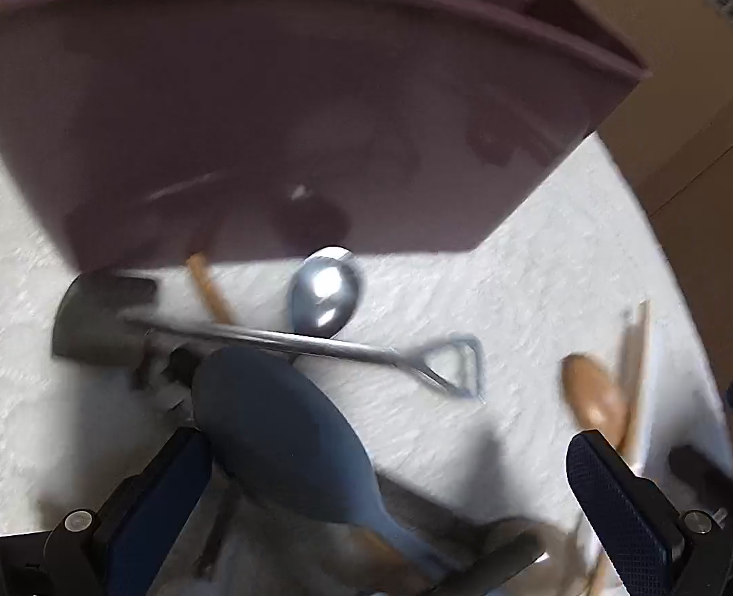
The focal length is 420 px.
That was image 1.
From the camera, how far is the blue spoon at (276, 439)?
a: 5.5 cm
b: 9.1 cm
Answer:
b: 9.1 cm
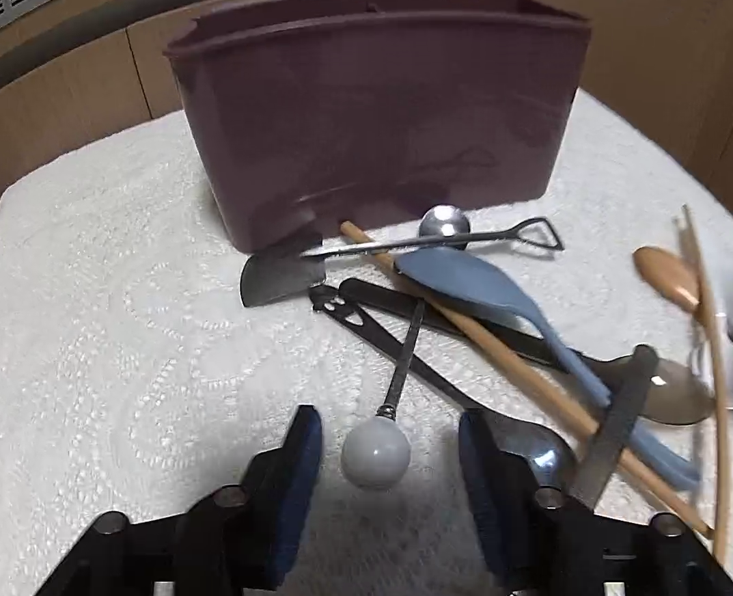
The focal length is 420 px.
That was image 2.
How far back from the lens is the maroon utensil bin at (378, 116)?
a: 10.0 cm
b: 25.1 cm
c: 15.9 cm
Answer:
c: 15.9 cm
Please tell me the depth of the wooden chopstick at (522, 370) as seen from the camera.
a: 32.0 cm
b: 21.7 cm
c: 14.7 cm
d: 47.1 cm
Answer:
c: 14.7 cm
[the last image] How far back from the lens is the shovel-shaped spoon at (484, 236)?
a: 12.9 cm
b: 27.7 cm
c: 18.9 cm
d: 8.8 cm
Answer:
c: 18.9 cm
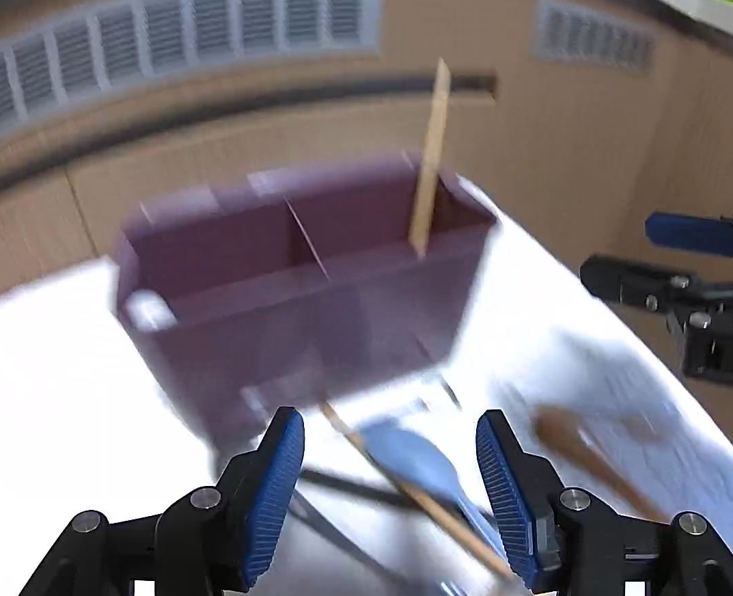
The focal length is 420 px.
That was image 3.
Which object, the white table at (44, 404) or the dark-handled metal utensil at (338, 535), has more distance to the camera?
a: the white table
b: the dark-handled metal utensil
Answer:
a: the white table
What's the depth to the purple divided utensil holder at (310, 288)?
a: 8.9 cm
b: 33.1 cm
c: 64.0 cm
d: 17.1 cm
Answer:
d: 17.1 cm
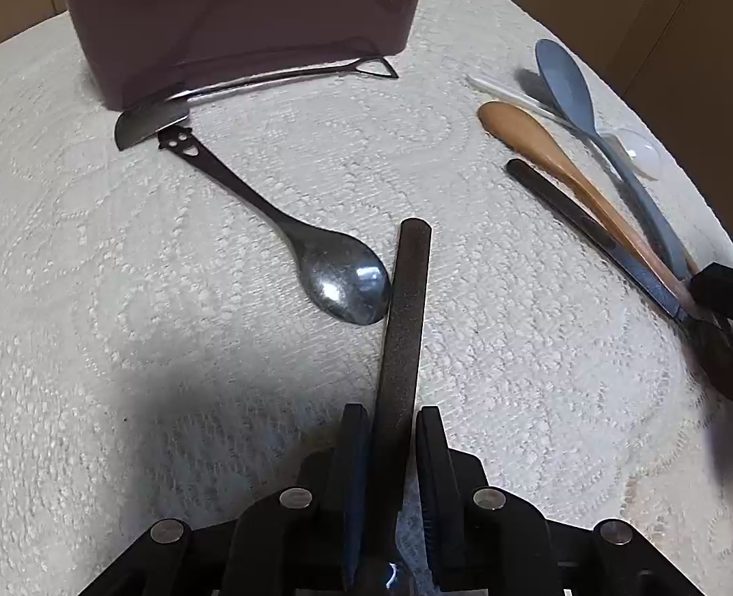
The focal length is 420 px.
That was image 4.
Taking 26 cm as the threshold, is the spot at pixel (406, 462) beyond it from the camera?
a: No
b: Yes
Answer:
a: No
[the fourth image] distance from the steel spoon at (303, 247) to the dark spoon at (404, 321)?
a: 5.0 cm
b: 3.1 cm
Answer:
a: 5.0 cm
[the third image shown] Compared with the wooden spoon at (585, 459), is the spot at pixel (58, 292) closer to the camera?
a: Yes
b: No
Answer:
b: No
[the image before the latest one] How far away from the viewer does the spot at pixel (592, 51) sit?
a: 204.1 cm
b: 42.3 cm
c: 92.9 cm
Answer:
b: 42.3 cm
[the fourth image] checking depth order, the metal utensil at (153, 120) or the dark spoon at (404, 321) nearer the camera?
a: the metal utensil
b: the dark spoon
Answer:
b: the dark spoon
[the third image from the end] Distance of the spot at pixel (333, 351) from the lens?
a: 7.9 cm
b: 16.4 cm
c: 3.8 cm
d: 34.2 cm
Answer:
b: 16.4 cm
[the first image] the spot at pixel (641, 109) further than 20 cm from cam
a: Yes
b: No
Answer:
a: Yes
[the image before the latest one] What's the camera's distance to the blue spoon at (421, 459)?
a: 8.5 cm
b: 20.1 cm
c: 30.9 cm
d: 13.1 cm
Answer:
b: 20.1 cm
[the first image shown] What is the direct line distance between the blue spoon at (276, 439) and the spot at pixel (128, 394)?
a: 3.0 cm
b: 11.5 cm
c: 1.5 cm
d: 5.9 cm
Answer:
d: 5.9 cm
